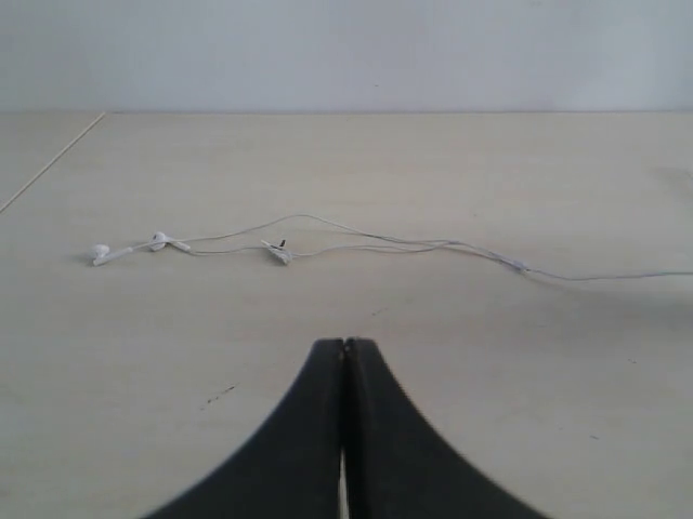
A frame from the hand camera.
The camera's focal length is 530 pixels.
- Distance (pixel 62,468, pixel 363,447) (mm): 280
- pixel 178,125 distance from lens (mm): 660
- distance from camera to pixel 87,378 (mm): 340
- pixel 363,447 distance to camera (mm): 77
